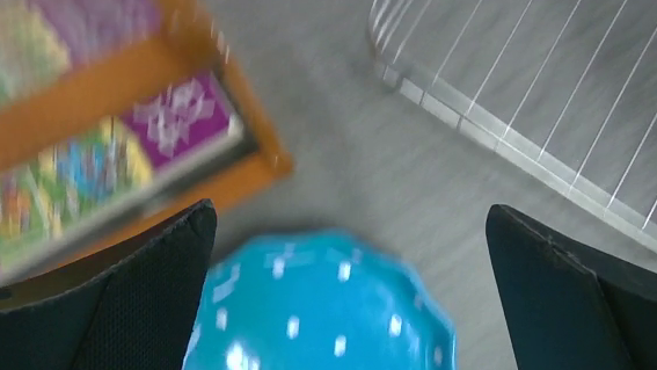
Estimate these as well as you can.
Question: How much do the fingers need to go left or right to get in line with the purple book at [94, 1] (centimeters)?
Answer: 15.3 cm left

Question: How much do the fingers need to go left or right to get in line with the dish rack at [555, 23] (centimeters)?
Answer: 15.0 cm right

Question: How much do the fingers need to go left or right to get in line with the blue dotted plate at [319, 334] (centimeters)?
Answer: 2.7 cm left

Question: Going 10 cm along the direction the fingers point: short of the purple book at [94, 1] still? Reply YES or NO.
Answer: YES

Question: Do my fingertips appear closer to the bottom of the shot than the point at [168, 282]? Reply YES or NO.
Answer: NO

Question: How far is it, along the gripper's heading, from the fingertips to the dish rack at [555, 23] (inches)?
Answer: 8.4 in

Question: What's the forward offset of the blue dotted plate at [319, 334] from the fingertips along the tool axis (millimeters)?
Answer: 19 mm

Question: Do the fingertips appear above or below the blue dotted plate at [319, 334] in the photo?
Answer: above

